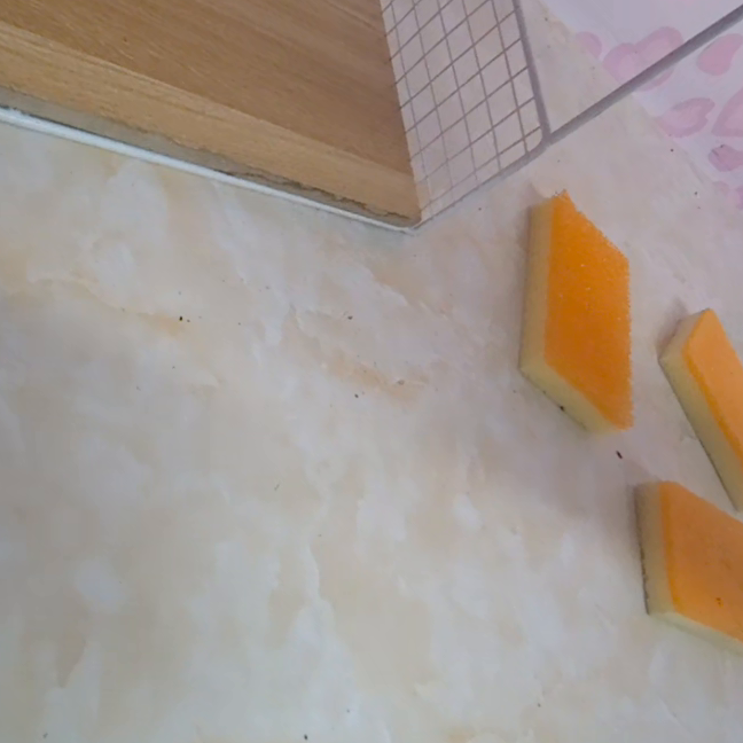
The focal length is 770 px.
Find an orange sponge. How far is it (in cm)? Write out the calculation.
Position in the image: (576, 345)
Edge pixels: (571, 202), (577, 420)
Size in pixels = √((577 − 571)² + (420 − 202)²) = 218 px
Real size ≈ 12.1 cm
Distance = focal length × real size / size in pixels = 770 × 12.1 / 218 = 42.7 cm
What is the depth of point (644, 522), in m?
0.424
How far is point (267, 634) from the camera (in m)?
0.252
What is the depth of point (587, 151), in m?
0.533
